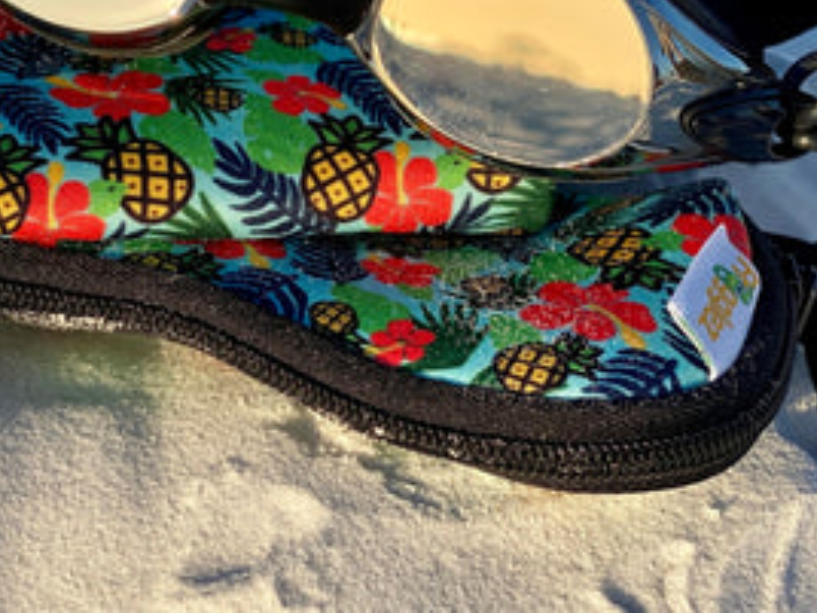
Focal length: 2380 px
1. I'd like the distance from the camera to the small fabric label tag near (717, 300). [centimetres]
38.7 centimetres.
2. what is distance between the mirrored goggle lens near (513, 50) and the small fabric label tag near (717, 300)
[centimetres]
5.6 centimetres.
